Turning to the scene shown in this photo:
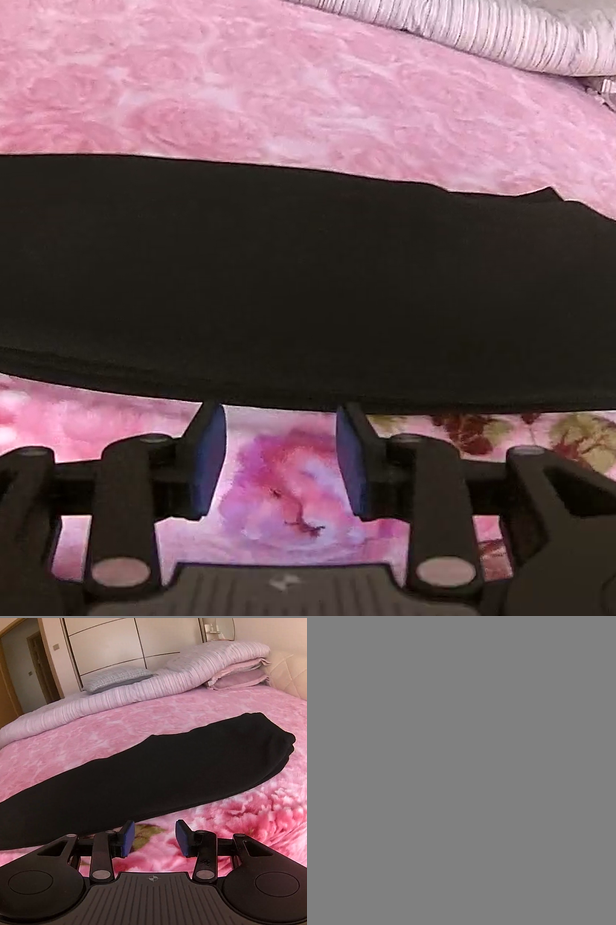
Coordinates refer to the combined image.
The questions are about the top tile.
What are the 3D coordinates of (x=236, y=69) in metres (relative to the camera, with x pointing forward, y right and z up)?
(0.590, -0.080, 0.270)

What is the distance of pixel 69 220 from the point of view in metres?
0.29

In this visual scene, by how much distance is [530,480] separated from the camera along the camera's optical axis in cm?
8.5

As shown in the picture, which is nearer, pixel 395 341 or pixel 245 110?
pixel 395 341

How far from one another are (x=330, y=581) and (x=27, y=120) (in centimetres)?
45.3

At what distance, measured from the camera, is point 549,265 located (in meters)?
0.41

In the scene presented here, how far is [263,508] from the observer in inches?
9.30

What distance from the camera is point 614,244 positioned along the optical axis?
46.4 centimetres

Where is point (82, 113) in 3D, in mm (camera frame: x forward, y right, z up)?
(436, -194, 167)

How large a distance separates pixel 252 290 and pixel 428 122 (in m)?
0.43

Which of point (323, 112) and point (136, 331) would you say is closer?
point (136, 331)

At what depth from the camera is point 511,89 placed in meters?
0.83

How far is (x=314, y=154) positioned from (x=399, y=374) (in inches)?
10.52

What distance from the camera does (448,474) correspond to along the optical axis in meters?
0.09

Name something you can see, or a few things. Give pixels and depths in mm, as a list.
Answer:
- pink floral bedspread [162, 57]: 565 mm
- black garment [264, 281]: 307 mm

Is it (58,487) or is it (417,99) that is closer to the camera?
(58,487)

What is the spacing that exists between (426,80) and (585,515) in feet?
2.46

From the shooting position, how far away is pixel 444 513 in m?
0.08
